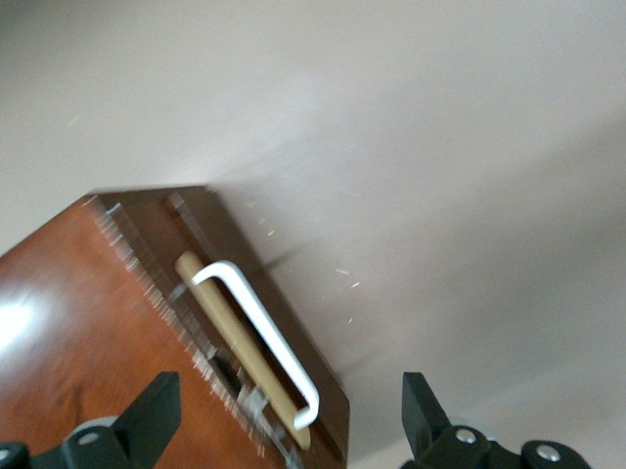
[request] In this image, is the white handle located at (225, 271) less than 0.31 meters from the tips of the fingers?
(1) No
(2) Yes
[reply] 2
